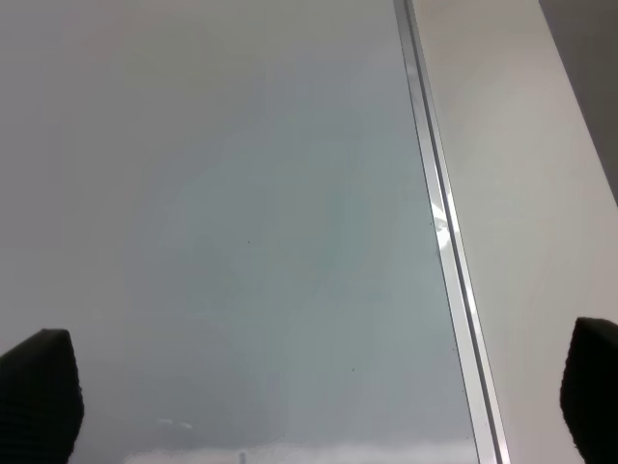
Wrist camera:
Measured in 3D, the distance from pixel (85, 314) to pixel (53, 174) is 127 mm.
Of the two, pixel (259, 154) and pixel (85, 314), the farther is pixel (259, 154).
Looking at pixel (228, 375) and pixel (29, 351), what sits nearer the lens is pixel (29, 351).
